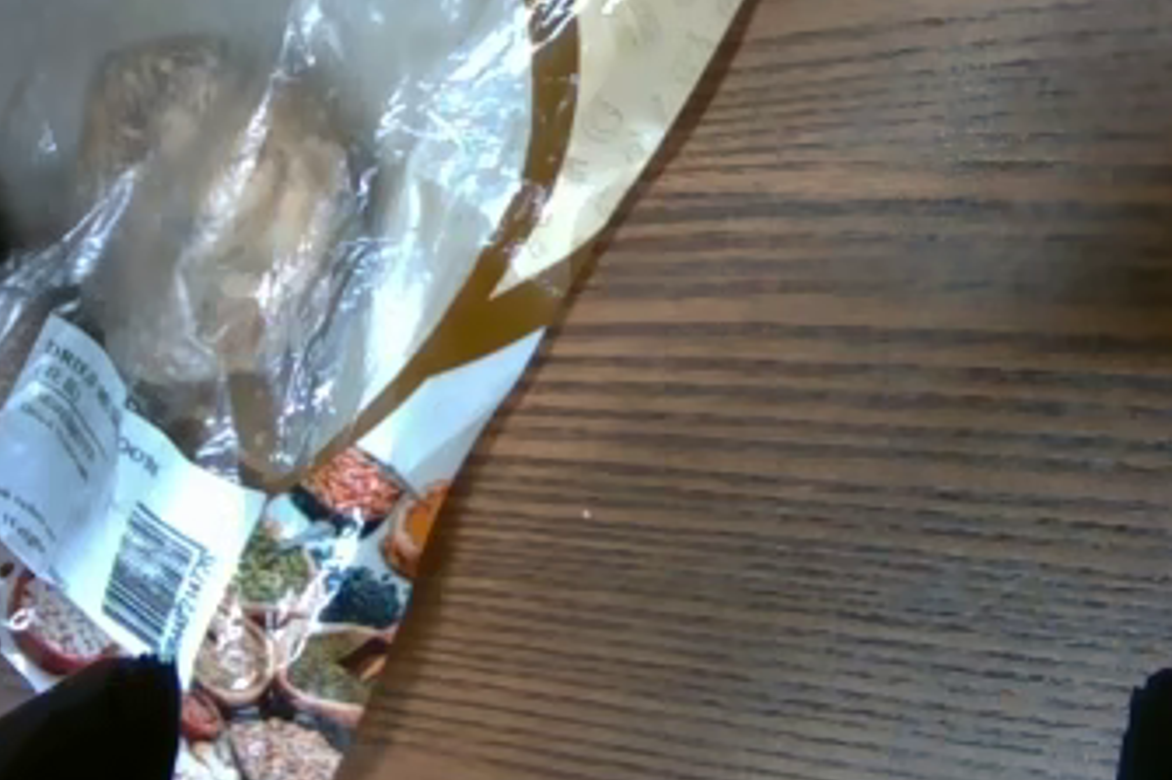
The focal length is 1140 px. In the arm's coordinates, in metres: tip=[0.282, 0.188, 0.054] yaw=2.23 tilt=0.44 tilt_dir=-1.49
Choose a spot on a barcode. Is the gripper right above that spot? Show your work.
Barcode: at (155, 557)
Spot straight below the gripper: (831, 482)
Gap right in the picture: about -0.092 m
Gap up in the picture: about -0.016 m
Picture right, in the arm's axes = (cos(yaw), sin(yaw)) = (cos(2.23), sin(2.23)) = (-0.612, 0.790)
Picture up, in the arm's axes = (-sin(yaw), cos(yaw)) = (-0.790, -0.612)
Move = gap right * picture right + gap up * picture up = -0.092 * (-0.612, 0.790) + (-0.016) * (-0.790, -0.612) = (0.069, -0.063) m
New position = tip + move = (0.282, 0.188) + (0.069, -0.063) = (0.351, 0.125) m
Distance to move = sqrt(0.069^2 + (-0.063)^2) = 0.093 m
Lined up (within 0.02 m)? 0.093 >= 0.02, so no
